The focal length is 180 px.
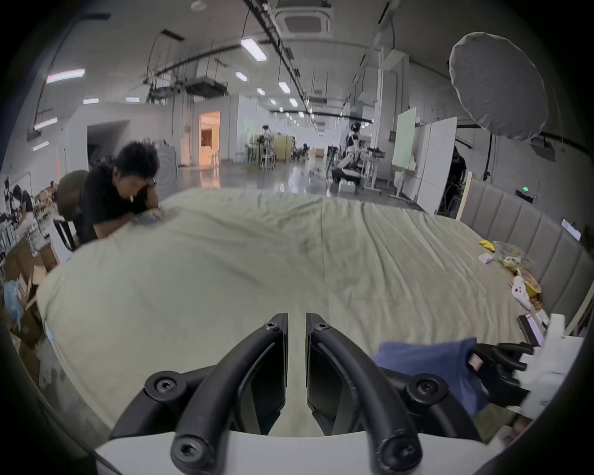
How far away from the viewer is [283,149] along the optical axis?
20.407 ft

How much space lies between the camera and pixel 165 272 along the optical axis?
1.081ft

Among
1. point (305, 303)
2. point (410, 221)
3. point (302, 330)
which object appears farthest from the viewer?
point (410, 221)

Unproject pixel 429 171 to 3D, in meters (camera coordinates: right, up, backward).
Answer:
(2.424, 1.228, -2.496)

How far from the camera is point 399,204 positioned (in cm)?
304.3

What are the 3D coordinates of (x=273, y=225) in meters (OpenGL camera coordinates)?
(-0.081, 0.044, -0.592)

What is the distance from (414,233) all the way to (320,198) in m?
0.514

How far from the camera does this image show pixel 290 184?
12.208ft

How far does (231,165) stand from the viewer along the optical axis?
565.7cm

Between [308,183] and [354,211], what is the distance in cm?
327.1

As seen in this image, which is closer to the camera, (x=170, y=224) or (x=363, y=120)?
(x=170, y=224)

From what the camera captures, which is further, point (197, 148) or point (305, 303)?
point (197, 148)

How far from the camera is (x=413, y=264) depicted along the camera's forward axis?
449 mm

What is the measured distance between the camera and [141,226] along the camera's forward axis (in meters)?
0.512

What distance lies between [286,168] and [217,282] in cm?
576.3

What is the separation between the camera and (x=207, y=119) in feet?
18.174

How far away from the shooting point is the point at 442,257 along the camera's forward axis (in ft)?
1.622

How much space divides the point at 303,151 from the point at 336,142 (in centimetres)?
135.9

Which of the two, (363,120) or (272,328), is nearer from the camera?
(272,328)

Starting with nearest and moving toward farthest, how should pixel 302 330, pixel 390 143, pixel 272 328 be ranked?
pixel 272 328, pixel 302 330, pixel 390 143

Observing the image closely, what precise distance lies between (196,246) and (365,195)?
347.0 centimetres

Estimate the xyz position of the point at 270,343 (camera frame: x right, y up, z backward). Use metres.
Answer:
(-0.013, -0.049, -0.073)

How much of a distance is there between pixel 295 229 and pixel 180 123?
7662 mm
